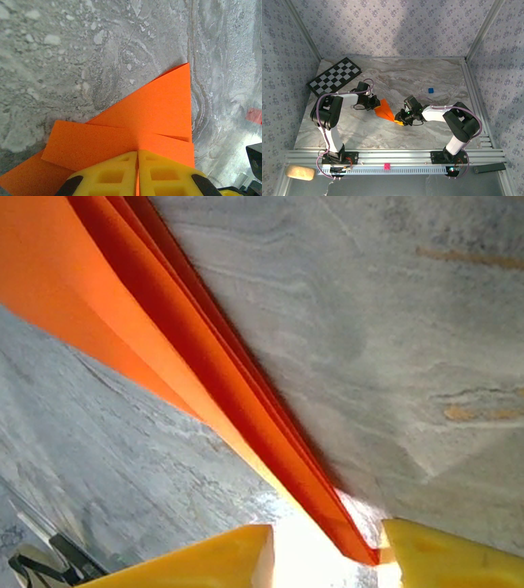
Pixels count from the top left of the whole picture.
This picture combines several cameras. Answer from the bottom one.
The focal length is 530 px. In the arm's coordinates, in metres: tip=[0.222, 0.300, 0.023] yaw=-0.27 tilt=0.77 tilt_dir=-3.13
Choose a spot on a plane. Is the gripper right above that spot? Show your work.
Plane: at (89, 265)
Spot straight below the gripper: (350, 524)
Gap right in the image ≈ -0.071 m
Gap up in the image ≈ 0.031 m
Image right, in the arm's axes = (cos(yaw), sin(yaw)) = (cos(-0.27), sin(-0.27)) = (0.964, -0.267)
Image up, in the arm's axes = (-sin(yaw), cos(yaw)) = (0.267, 0.964)
Move = gap right × image right + gap up × image up = -0.071 × (0.964, -0.267) + 0.031 × (0.267, 0.964) = (-0.060, 0.049) m
Target = tip + move = (0.222, 0.300) + (-0.060, 0.049) = (0.162, 0.349) m
Length of the move = √((-0.060)² + 0.049²) = 0.077 m
Lined up (within 0.02 m)? 0.077 ≥ 0.02, so no
